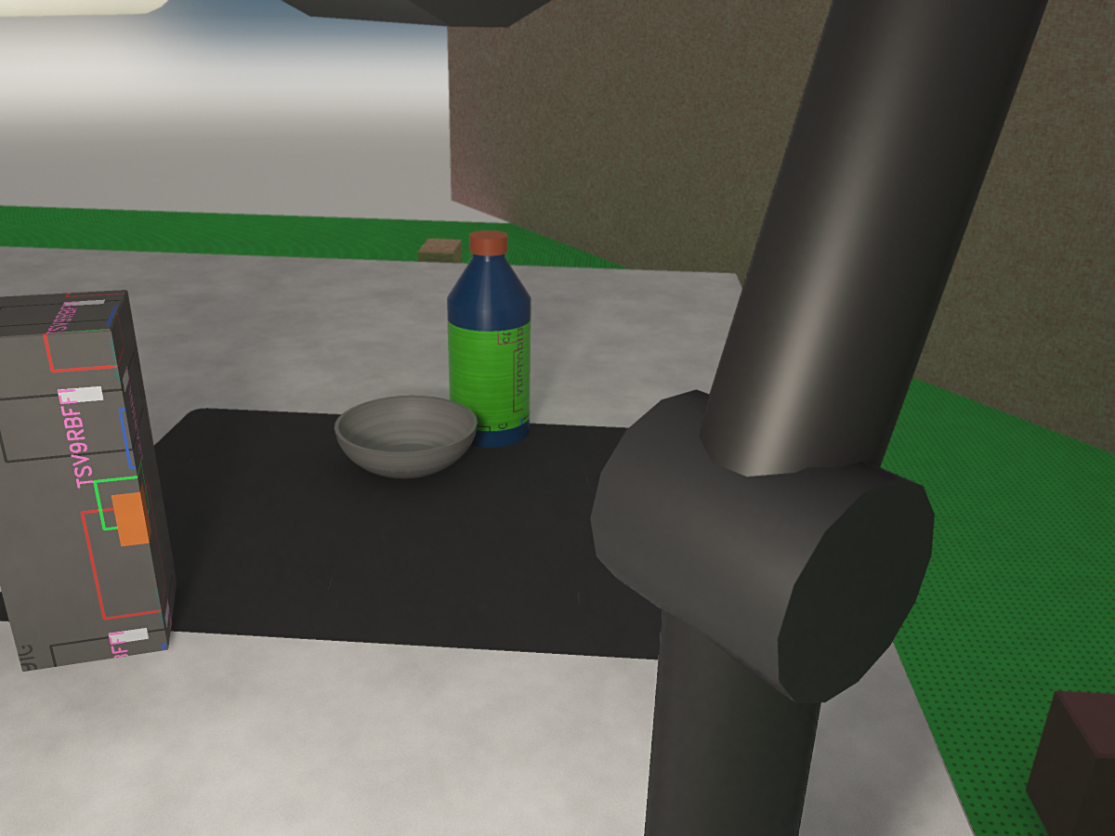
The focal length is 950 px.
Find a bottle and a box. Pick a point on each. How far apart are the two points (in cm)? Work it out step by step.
Bottle: pixel (491, 343), depth ≈ 75.3 cm
Box: pixel (79, 484), depth ≈ 48.7 cm
Difference across the image ≈ 21.5 cm
Depth difference = 75.3 − 48.7 = 26.6 cm
Distance = √(difference across the image² + depth difference²) = √(21.5² + 26.6²) = 34.2 cm
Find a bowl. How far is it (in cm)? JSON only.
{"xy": [406, 433], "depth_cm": 79.0}
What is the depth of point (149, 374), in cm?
92.2
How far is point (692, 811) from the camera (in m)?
0.301
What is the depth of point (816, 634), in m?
0.250
